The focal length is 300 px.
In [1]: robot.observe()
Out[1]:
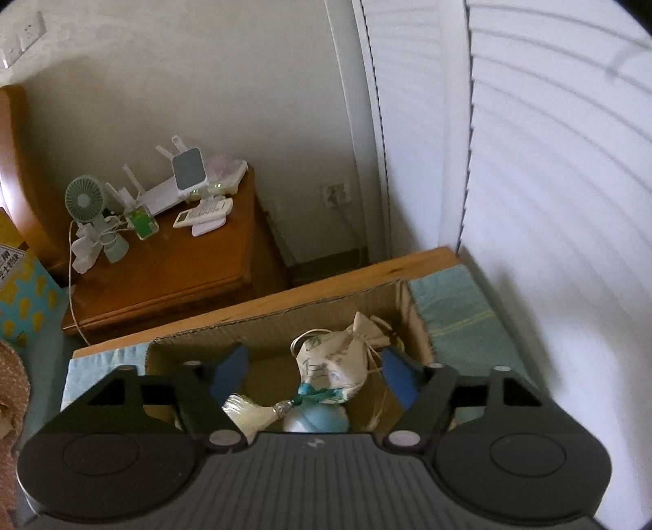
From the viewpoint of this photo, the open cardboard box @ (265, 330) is 0.246m away.
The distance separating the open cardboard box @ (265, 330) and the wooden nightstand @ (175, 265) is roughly 0.353m.
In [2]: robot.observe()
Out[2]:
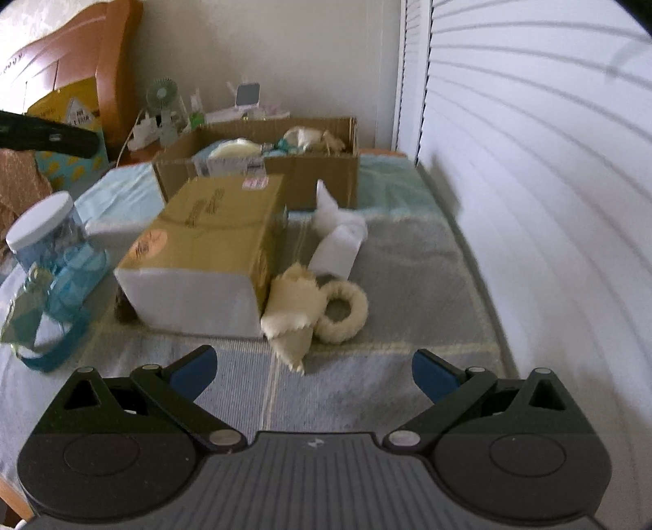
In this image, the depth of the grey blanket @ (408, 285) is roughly 0.224m.
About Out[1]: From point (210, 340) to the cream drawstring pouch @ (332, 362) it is 0.112m.
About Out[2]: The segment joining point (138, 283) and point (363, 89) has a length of 0.928m.
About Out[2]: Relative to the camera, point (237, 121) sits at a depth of 0.369m.
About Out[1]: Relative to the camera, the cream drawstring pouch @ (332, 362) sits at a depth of 0.200m.
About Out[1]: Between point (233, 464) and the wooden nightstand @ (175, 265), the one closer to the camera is point (233, 464).
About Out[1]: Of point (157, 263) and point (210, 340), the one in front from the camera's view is point (210, 340).
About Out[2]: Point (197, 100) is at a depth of 0.702m.
